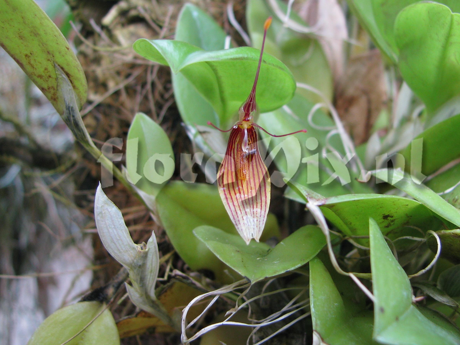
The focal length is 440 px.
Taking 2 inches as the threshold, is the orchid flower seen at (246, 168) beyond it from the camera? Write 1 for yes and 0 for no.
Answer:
1
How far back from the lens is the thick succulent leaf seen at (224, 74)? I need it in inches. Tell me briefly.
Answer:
The depth is 2.8 inches.
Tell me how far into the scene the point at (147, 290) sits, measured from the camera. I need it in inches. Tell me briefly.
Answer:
I'd estimate 3.0 inches.
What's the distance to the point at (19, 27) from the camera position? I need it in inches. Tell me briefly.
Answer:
Close to 2.7 inches.
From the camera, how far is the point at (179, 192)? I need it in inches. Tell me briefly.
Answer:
Somewhere near 3.4 inches.
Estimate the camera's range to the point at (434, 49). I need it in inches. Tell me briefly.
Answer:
Roughly 3.2 inches.
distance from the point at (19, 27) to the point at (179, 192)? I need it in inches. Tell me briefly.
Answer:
roughly 1.5 inches
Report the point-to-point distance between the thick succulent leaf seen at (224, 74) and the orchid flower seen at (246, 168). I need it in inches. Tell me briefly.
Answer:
I get 0.6 inches.
